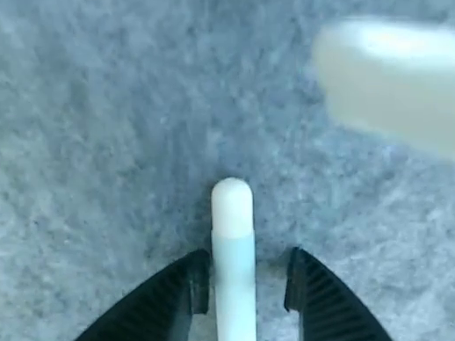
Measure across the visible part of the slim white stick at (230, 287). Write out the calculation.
Actual span ≈ 1.3 cm
Opposite edges: (215, 288), (255, 287)
Apparent span = √((255 - 215)² + (288 - 287)²) = 40 px
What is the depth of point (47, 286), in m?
0.13
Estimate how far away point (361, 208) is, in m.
0.12
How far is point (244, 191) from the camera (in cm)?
11.4
